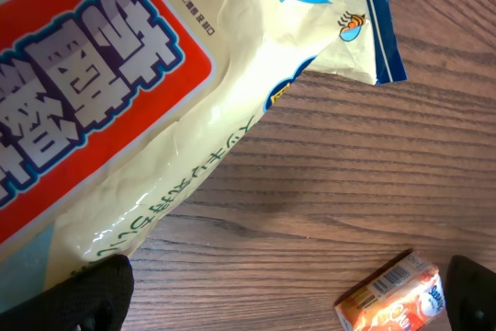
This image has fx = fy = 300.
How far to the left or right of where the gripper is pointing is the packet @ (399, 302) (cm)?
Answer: right by 7.9
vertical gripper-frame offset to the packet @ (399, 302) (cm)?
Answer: down by 9.8
